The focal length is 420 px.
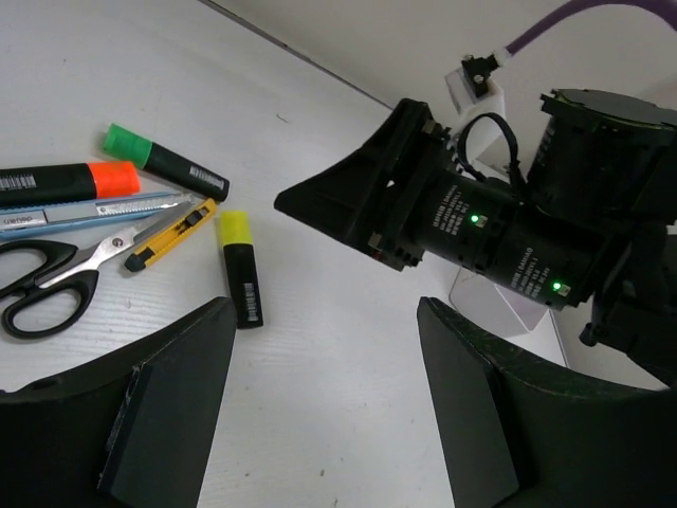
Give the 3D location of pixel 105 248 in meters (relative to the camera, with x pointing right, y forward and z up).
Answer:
(-0.169, 0.294, 0.008)

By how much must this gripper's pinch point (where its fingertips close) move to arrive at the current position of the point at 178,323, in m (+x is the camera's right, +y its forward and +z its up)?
(-0.039, -0.036, -0.001)

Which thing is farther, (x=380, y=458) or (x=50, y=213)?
(x=380, y=458)

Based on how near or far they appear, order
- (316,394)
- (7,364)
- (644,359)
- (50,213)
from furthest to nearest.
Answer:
(316,394)
(50,213)
(7,364)
(644,359)

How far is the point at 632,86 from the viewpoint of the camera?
699 mm

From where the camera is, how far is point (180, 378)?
0.320ft

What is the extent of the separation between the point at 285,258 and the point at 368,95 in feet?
1.187

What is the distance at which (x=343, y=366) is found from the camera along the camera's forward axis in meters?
0.406

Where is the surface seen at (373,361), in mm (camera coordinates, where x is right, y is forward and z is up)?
(34, 435, -107)

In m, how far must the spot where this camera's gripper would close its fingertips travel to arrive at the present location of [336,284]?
0.292

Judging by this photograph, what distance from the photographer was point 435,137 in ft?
0.836

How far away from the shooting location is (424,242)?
27.4 cm

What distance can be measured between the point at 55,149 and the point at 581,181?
0.347 meters

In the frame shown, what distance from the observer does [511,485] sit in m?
0.072

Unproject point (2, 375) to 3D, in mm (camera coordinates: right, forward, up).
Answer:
(-197, 238, -67)

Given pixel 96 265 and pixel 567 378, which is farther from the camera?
pixel 96 265

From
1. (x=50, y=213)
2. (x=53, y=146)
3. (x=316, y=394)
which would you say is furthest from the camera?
(x=316, y=394)

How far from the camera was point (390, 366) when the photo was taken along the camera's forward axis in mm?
449

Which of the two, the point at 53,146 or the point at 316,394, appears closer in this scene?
the point at 53,146

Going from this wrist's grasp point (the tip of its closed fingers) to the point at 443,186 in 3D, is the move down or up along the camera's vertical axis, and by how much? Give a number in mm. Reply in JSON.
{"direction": "up", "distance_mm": 63}

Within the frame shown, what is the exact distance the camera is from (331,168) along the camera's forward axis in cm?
28.3

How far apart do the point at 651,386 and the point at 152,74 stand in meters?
0.866

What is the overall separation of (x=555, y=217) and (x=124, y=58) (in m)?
0.379

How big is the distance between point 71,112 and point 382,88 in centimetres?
45.3

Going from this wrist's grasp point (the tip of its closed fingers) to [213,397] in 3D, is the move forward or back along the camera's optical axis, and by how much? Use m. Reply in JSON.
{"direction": "back", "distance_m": 0.027}

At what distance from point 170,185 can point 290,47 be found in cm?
31.2

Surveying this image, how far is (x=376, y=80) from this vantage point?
0.631 meters
